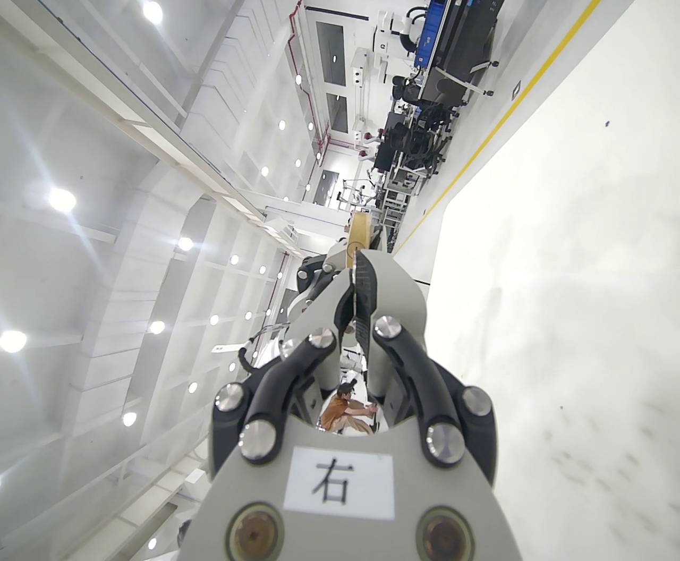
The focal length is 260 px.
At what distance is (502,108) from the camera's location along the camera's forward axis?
2.199m

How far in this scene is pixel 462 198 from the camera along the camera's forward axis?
0.499 meters

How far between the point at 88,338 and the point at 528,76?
5593 mm

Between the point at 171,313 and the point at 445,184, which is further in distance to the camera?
the point at 171,313

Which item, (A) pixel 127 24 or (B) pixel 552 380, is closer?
(B) pixel 552 380

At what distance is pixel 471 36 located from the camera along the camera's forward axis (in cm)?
226.3

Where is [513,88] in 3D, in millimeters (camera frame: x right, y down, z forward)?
(1432, -1477, 2032)

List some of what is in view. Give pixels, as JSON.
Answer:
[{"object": "brass lock", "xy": [361, 228]}, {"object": "key", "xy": [349, 300]}]

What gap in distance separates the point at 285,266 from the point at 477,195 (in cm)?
719.6

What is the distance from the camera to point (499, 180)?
0.356 meters

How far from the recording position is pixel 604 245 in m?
0.168

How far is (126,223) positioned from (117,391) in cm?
254.3

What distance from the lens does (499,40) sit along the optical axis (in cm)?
260.3

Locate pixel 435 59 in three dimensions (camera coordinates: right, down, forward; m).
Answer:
(0.972, -2.139, 2.558)

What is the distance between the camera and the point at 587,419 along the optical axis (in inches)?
5.74

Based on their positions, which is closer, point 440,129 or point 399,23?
point 399,23

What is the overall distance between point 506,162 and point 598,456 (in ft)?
1.129

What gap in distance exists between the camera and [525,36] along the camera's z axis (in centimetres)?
196.8
